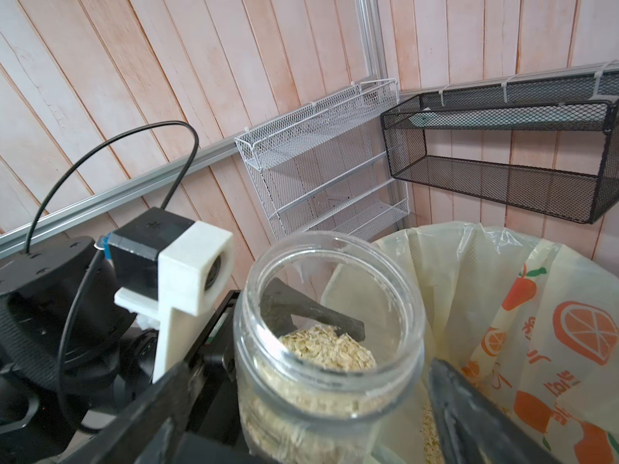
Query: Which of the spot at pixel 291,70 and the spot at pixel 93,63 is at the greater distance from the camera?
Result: The spot at pixel 291,70.
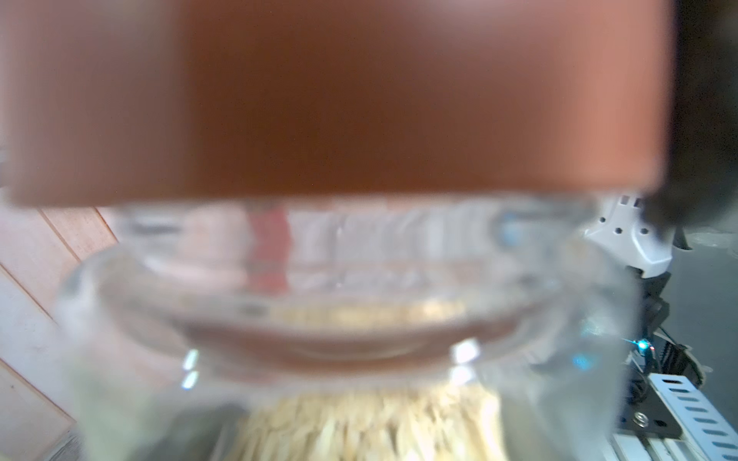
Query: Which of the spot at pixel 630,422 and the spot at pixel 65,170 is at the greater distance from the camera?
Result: The spot at pixel 630,422.
